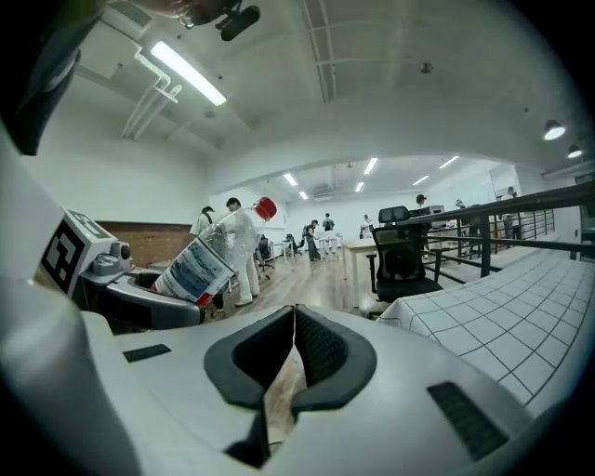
What distance separates the point at column 314, row 155 from the camera? (Unit: metres)
2.23 metres.
If I'm looking through this camera, how far away is the point at column 329, row 268? (Unit: metres)
3.64 metres.
Verify: the point at column 316, row 274 has smaller depth from the camera than the point at column 297, row 147. Answer yes or no.
No.
Which is at a greater distance from the camera, the point at column 398, row 209 or the point at column 185, row 220?
The point at column 185, row 220.
How far does the camera sit from the point at column 381, row 322? (Unit: metres)
0.32 metres.
Estimate the real-world distance between the point at column 297, row 147 and the point at column 381, row 322. (Unit: metres)
2.70 metres.
